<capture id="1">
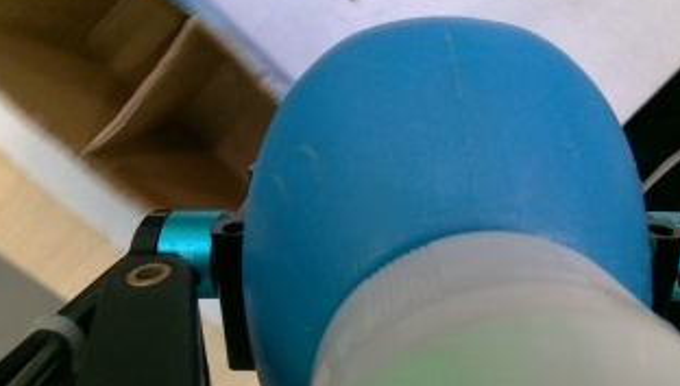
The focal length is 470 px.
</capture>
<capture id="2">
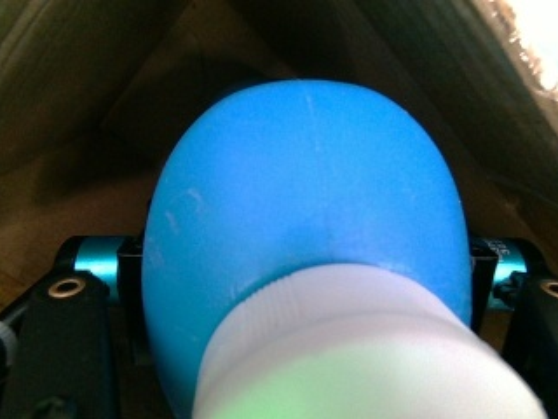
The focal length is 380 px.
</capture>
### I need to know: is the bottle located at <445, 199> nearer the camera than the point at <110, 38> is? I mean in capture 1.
Yep

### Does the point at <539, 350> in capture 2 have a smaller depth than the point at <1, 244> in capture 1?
Yep

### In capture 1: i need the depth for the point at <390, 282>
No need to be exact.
7 cm

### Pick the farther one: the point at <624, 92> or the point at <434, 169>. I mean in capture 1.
The point at <624, 92>

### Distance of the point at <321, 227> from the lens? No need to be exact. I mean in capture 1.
8 cm

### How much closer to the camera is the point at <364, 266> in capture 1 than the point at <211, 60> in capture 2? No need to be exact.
13 cm

